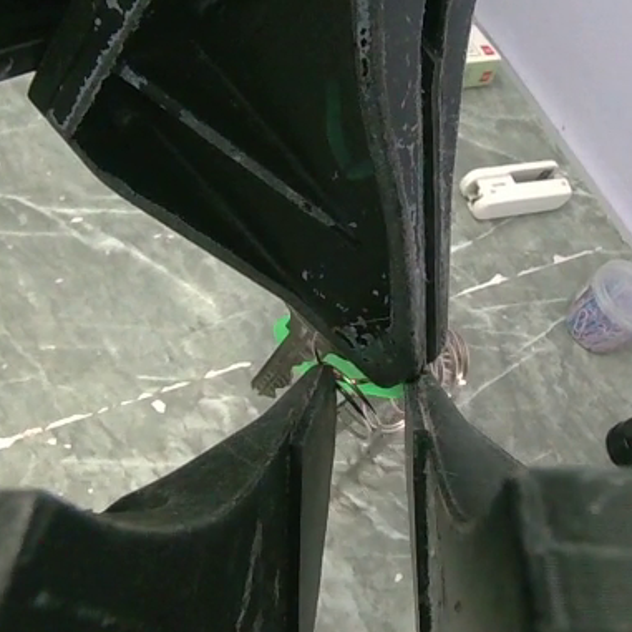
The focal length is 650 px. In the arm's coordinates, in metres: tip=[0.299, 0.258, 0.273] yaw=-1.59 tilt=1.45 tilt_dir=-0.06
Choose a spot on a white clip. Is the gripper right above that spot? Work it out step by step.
White clip: at (506, 189)
Where the gripper would land: (382, 374)
Error right in the image: about 0.187 m
Error up in the image: about 0.315 m
Image right, in the arm's axes = (cos(yaw), sin(yaw)) = (cos(-1.59), sin(-1.59)) = (-0.019, -1.000)
Image up, in the arm's axes = (-sin(yaw), cos(yaw)) = (1.000, -0.019)
Move = error right * image right + error up * image up = 0.187 * (-0.019, -1.000) + 0.315 * (1.000, -0.019) = (0.311, -0.193) m
New position = tip + move = (0.299, 0.258) + (0.311, -0.193) = (0.610, 0.065) m
Distance to move = sqrt(0.311^2 + (-0.193)^2) = 0.366 m
Lined up (within 0.02 m)? 0.366 >= 0.02, so no
